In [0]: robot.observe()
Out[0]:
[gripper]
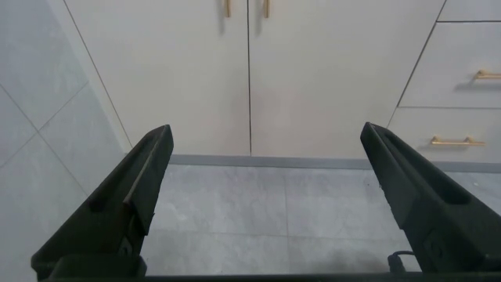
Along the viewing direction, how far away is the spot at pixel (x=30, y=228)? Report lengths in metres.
About 0.509 m.
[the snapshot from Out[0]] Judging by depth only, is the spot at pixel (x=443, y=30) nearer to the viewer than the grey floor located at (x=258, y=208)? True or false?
True.
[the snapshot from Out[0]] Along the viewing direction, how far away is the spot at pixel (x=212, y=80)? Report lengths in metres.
About 0.675 m.
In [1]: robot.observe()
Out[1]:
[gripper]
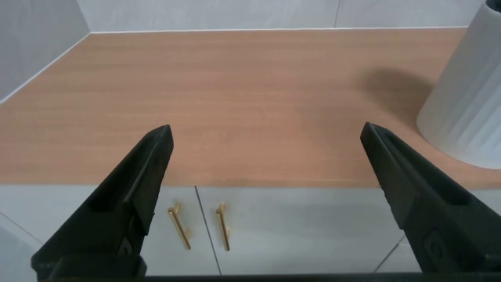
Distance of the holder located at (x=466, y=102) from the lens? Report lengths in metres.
About 0.351 m.
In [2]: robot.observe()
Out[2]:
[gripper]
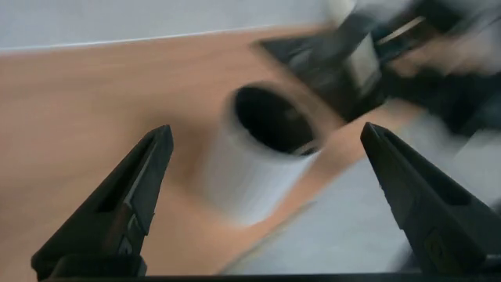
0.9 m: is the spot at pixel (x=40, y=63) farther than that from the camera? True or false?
False.
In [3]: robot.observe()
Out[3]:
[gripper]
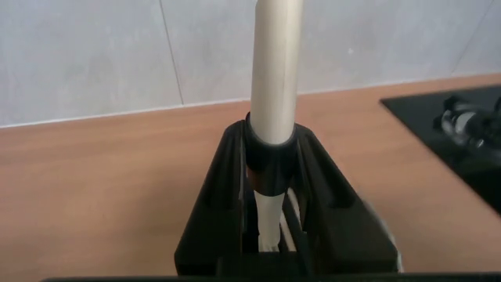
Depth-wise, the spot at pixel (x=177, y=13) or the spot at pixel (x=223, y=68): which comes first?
The spot at pixel (x=177, y=13).
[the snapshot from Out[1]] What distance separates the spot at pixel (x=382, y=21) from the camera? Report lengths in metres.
About 0.772 m.
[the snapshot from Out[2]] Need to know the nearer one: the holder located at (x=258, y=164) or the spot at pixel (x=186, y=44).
The holder located at (x=258, y=164).
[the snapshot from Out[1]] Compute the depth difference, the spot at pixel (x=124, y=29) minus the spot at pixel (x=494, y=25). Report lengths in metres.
About 0.484 m.
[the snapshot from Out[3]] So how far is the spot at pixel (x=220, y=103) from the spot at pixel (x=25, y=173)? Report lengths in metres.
About 0.422 m.
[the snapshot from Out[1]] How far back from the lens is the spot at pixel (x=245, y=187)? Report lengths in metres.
About 0.375 m.
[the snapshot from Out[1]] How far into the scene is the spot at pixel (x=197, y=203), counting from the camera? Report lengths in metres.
About 0.408 m.
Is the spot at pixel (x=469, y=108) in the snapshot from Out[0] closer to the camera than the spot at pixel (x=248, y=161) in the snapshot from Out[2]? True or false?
False.
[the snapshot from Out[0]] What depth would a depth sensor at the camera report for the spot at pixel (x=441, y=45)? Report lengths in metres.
About 0.590 m.
